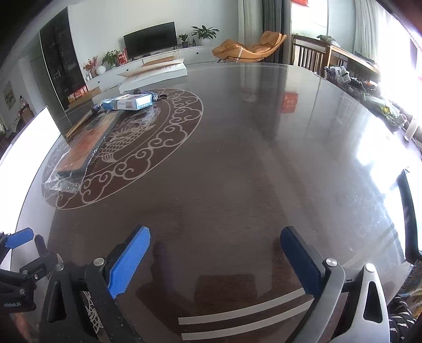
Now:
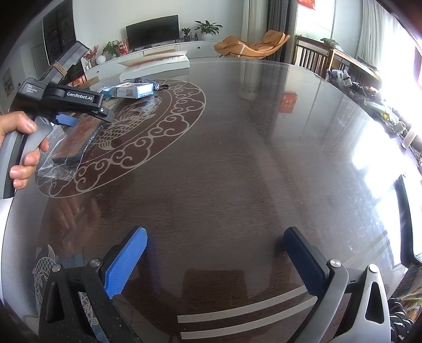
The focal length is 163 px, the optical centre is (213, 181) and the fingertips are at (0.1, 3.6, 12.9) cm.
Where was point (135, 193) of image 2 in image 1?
[138, 202]
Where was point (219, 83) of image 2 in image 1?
[218, 89]
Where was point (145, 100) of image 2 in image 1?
[144, 111]
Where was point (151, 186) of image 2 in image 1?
[153, 196]
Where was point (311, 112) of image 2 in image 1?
[313, 111]
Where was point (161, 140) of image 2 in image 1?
[160, 151]
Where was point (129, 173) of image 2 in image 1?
[131, 184]
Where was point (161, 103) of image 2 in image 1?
[160, 114]
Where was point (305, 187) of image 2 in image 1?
[310, 187]
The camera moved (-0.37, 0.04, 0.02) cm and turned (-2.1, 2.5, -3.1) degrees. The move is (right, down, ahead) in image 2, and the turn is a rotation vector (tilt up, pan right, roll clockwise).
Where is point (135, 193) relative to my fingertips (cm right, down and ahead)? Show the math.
In image 1: (138, 202)
Lens distortion: small
Without the rotation = (138, 202) rotated by (2.1, -2.5, 3.1) degrees = (129, 192)
Parallax in x = 129 − 135 = -6 px, too small to triangulate
Depth ≈ 13.2 cm
Right of the camera ≈ -6.9 cm
Down from the camera ≈ 1.0 cm
From the fingertips = (right, down, depth) − fingertips = (-6.9, 1.0, 13.2) − (0.1, 3.6, 12.9) = (-7.0, -2.6, 0.3) cm
Between the fingers? no
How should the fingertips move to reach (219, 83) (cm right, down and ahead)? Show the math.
In image 1: (218, 89)
Lens distortion: too large to triangulate
Depth ≈ 27.5 cm
Right of the camera ≈ 1.2 cm
Down from the camera ≈ -19.0 cm
From the fingertips = (right, down, depth) − fingertips = (1.2, -19.0, 27.5) − (0.1, 3.6, 12.9) = (1.1, -22.6, 14.6) cm
Between the fingers? no
